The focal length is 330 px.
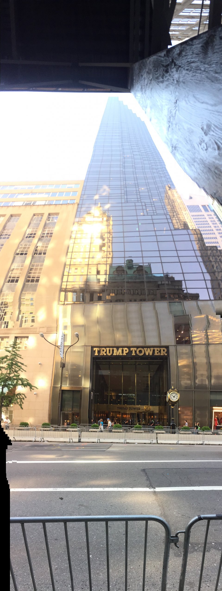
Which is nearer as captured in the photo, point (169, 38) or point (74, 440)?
point (169, 38)

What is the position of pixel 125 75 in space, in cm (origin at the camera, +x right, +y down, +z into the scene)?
(19, -292, 438)

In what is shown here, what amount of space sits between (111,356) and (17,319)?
12364 millimetres

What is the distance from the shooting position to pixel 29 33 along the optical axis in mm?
3570

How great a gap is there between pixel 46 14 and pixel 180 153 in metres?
2.14

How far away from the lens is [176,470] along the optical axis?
32.0 feet

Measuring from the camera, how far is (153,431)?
27.0 metres

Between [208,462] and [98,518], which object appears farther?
[208,462]

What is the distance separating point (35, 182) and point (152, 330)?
4493cm

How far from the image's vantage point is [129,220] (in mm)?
50406

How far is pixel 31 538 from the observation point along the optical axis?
16.0ft

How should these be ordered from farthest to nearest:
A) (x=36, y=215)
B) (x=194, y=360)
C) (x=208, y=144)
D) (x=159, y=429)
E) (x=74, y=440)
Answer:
(x=36, y=215), (x=194, y=360), (x=159, y=429), (x=74, y=440), (x=208, y=144)

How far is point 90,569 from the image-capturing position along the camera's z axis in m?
3.58

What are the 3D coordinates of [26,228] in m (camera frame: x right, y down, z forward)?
(-12.85, -10.25, 50.41)

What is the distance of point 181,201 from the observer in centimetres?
5862

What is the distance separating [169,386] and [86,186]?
41163mm

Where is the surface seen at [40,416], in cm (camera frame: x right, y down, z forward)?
(-744, 1278, 3494)

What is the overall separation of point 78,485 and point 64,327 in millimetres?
30759

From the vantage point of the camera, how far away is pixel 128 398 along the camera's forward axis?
38562mm

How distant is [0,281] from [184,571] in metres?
43.4

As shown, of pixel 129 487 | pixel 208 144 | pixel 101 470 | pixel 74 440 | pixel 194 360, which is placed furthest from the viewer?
pixel 194 360

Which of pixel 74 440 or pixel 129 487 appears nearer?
pixel 129 487

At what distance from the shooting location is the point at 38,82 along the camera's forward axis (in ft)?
13.9
